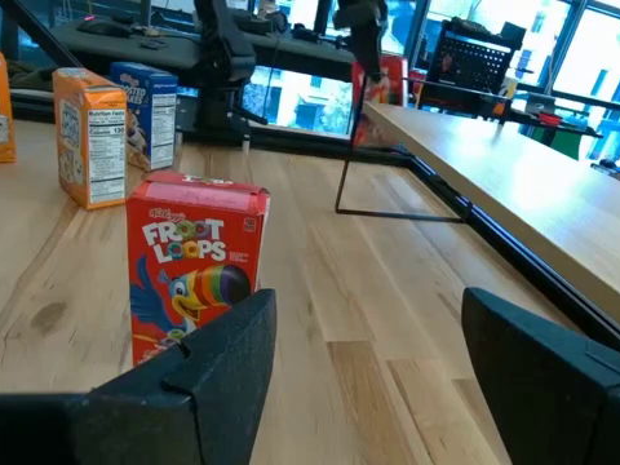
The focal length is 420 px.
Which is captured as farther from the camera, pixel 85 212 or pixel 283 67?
pixel 283 67

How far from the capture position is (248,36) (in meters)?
1.06

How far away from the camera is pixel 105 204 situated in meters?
0.46

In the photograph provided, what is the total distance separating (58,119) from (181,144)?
249 mm

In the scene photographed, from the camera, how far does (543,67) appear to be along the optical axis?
11.725 feet

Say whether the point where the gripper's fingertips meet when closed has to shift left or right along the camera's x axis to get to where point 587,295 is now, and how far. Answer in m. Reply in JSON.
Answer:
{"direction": "right", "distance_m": 0.112}

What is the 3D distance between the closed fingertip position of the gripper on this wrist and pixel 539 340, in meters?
0.04

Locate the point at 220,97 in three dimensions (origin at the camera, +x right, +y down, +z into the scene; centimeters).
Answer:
(-14.4, -21.8, 68.4)

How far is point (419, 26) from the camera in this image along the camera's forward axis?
3.68 metres

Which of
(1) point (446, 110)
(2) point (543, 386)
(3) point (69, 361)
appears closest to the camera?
(2) point (543, 386)

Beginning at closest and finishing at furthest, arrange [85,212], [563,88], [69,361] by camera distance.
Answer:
[69,361], [85,212], [563,88]

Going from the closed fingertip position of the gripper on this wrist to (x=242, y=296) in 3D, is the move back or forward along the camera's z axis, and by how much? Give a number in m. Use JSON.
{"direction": "forward", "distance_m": 0.145}

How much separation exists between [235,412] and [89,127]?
0.40 m

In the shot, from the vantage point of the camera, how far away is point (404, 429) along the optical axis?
27.0cm

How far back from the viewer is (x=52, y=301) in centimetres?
32.0

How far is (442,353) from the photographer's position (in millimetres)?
343

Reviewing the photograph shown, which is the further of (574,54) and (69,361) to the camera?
(574,54)

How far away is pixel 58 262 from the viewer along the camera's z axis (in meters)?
0.36

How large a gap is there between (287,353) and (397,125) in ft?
0.77

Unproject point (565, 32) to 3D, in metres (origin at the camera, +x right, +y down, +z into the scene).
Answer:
(2.193, -1.716, 3.436)

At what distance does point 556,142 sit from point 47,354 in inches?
129.76

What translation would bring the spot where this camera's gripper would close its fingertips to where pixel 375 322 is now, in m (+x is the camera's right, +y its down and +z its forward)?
(0.041, 0.060, 0.256)

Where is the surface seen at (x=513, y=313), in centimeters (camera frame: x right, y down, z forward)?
(4.2, 1.7, 8.4)

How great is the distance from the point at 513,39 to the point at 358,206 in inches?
87.09

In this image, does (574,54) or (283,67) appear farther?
(574,54)

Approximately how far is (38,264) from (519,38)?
2.56 metres

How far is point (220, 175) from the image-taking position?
0.60m
